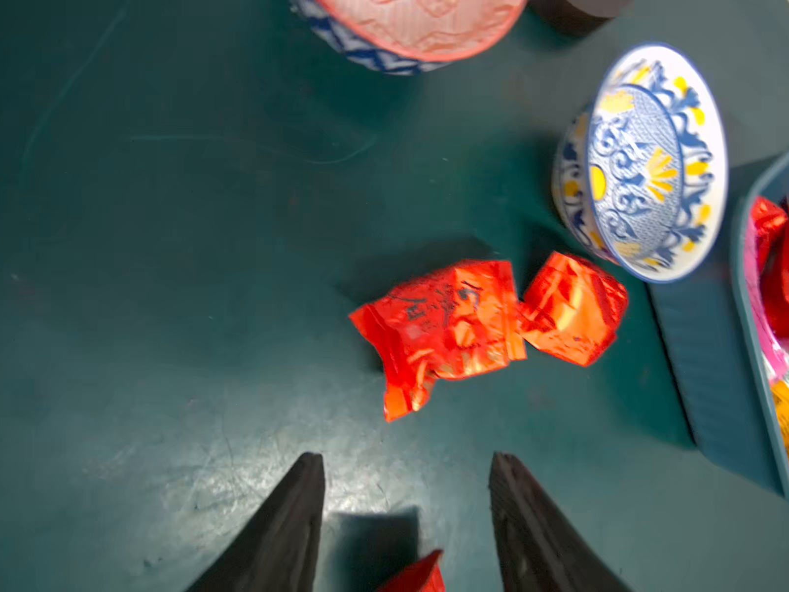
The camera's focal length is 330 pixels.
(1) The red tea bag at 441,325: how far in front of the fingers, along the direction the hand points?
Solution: 7.4 cm.
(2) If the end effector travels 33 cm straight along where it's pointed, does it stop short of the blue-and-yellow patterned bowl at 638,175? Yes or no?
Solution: No.
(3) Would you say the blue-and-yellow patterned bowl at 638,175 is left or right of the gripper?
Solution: Right.
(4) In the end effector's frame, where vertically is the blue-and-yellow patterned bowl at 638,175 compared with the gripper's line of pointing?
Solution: Up by 5.1 cm.
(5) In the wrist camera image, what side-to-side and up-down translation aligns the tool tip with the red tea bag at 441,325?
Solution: Right by 1.5 cm, up by 0.0 cm.
